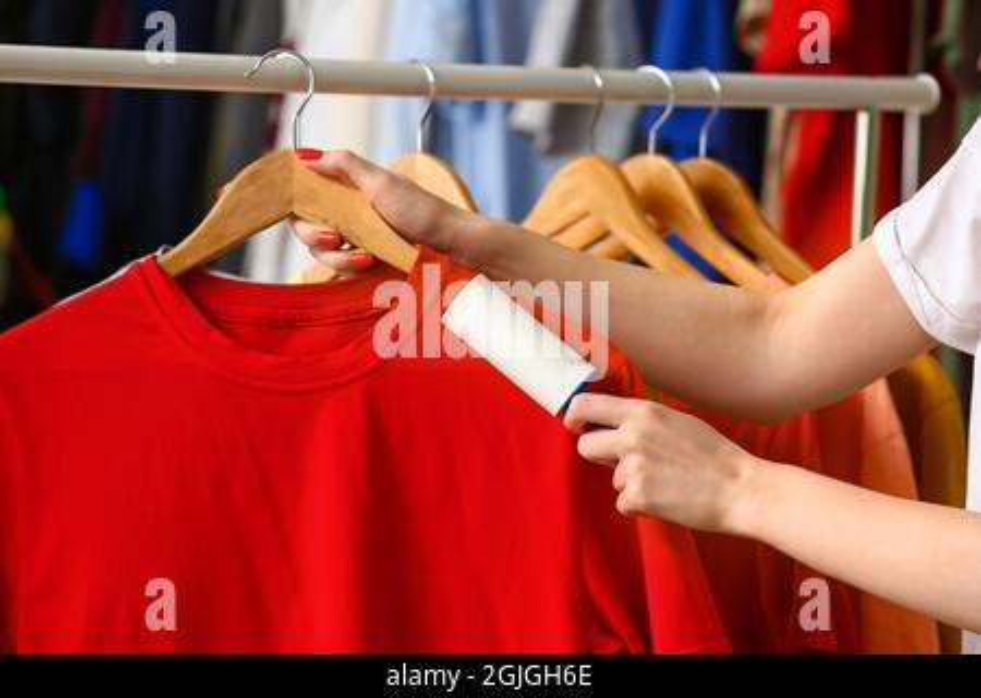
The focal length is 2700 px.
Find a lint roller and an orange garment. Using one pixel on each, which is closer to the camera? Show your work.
Lint roller: pixel (517, 343), depth ~ 191.9 cm
Orange garment: pixel (772, 572), depth ~ 212.8 cm
Depths: 191.9 < 212.8
Closer: lint roller
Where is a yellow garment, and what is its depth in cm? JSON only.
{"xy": [934, 443], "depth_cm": 222.4}
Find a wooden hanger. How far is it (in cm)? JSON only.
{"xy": [286, 201], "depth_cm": 200.4}
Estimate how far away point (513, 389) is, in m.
1.985
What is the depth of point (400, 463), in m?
1.979
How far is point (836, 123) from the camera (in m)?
3.110
